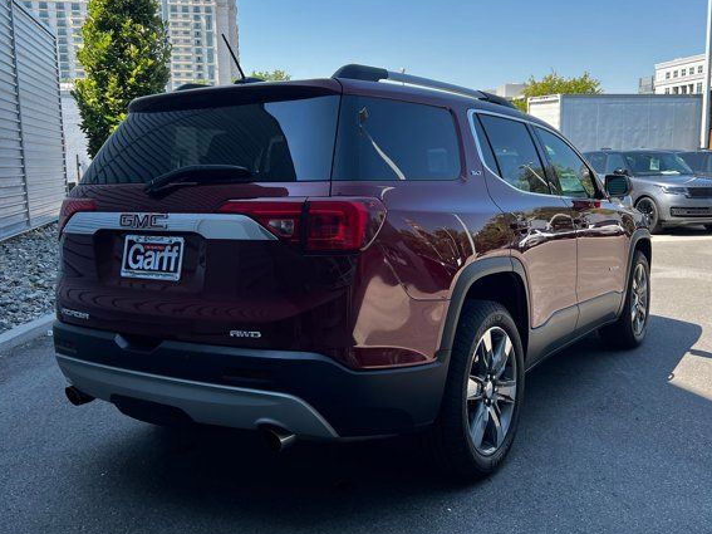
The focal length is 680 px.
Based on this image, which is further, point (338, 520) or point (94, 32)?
point (94, 32)

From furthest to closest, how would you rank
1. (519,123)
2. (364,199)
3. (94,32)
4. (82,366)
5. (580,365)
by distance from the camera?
(94,32) > (580,365) > (519,123) > (82,366) > (364,199)

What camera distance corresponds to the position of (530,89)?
7940 centimetres

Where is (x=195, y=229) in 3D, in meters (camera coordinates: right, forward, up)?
(-0.61, 2.63, 0.14)

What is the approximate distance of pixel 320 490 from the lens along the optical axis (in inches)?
123

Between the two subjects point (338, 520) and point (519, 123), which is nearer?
point (338, 520)

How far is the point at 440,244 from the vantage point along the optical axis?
9.22ft

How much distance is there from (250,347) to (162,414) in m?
0.54

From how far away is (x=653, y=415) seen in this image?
4016 millimetres

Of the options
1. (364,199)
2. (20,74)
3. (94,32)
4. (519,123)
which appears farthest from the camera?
(94,32)

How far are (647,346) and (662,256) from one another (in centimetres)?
603

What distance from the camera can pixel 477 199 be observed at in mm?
3210

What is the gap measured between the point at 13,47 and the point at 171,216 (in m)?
11.9

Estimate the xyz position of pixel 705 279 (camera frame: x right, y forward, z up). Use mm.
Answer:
(4573, 8850, -164)

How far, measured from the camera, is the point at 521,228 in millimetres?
3502

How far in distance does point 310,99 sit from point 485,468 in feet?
5.93

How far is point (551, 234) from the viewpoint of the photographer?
3.88 metres

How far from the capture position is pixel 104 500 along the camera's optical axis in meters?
3.06

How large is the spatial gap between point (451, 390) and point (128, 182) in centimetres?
164

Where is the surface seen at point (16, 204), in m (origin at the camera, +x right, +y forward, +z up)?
(-6.11, 12.47, 1.13)

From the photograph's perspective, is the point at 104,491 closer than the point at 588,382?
Yes

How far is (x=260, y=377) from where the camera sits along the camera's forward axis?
250cm

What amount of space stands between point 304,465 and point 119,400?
39.2 inches
